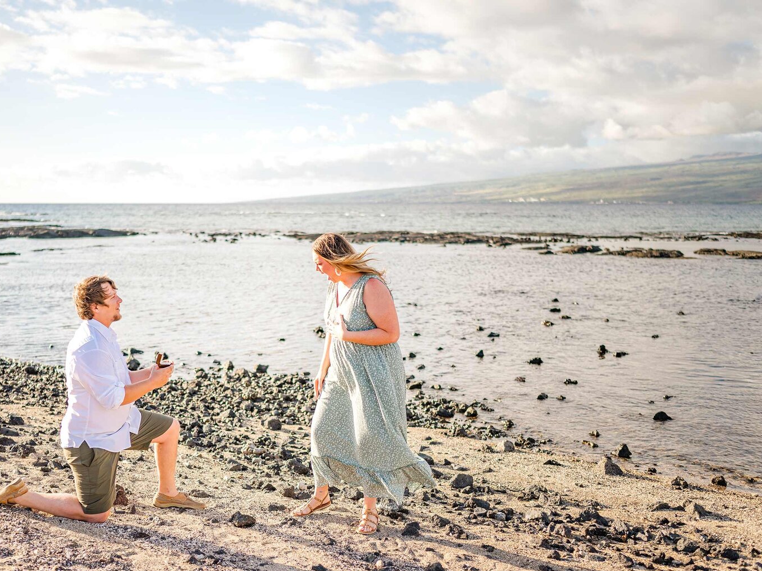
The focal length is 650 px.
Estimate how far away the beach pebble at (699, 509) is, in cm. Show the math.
Opposite edges: (687, 504), (707, 515)
Actual span ≈ 24.8 cm
Apparent span = √((707 - 687)² + (515 - 504)²) = 23 px
Distance from the camera = focal length · actual span / apparent span = 650 · 24.8 / 23 = 700.9 cm
